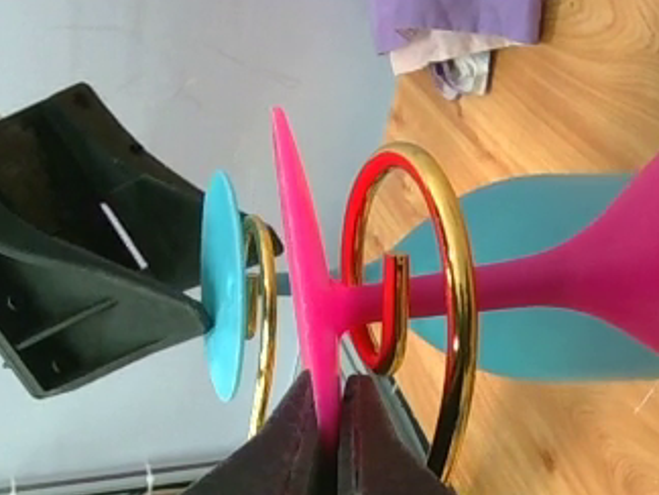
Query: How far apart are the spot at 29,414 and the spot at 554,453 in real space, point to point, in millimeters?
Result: 623
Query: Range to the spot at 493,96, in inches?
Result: 22.6
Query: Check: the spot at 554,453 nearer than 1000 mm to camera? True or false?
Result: True
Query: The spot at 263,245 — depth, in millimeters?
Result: 228
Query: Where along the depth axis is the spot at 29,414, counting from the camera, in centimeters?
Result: 89.8
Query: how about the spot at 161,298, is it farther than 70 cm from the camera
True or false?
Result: False
